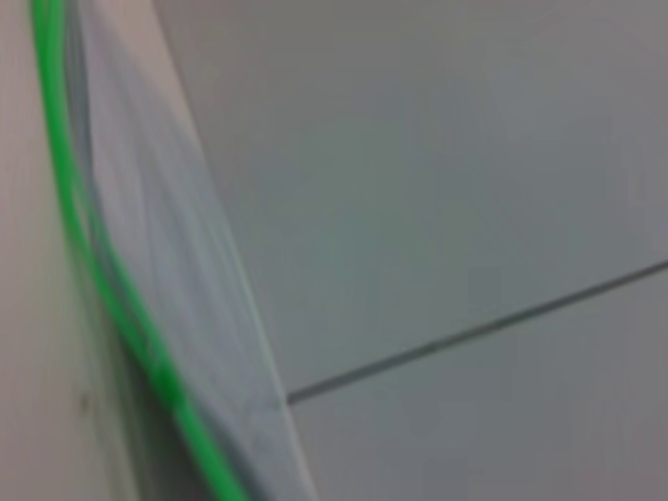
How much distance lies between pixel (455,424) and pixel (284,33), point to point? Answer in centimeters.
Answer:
About 36.6 centimeters.
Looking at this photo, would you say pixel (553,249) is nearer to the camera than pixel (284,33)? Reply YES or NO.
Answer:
YES.
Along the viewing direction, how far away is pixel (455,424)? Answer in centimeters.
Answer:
About 46.6 centimeters.
